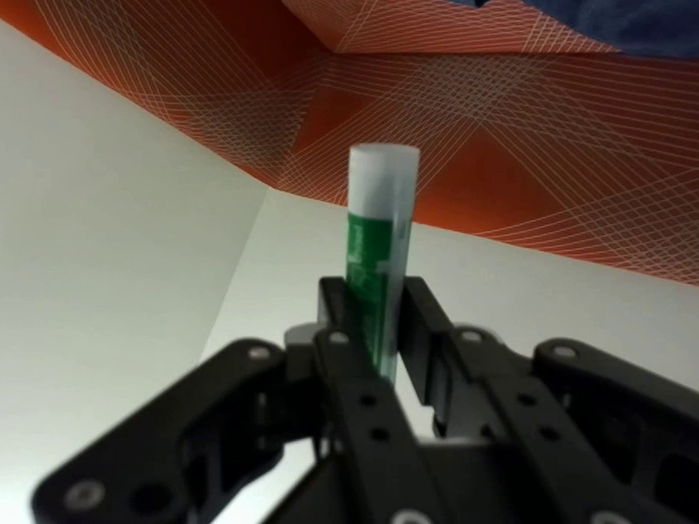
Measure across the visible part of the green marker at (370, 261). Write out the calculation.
Physical size ≈ 1.6 cm
Endpoints: (346, 259), (405, 264)
Size in the image = √((405 - 346)² + (264 - 259)²) = 59 px
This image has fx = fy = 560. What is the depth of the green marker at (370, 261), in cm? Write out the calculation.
Distance from the camera = focal length · physical size / size in the image = 560 · 1.6 / 59 = 15.2 cm
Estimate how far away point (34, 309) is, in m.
1.205
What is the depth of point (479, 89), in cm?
108.3
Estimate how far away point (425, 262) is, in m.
1.324
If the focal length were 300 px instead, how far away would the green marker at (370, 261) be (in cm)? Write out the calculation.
Distance from the camera = focal length · physical size / size in the image = 300 · 1.6 / 59 = 8.1 cm
